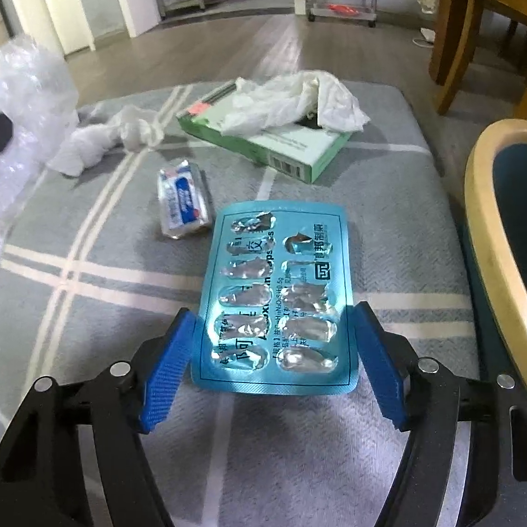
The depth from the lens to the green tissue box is seven inches.
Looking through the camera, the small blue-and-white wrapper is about seven inches away.
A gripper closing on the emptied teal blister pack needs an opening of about three inches.
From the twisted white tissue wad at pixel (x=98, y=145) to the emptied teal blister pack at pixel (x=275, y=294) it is eight inches.
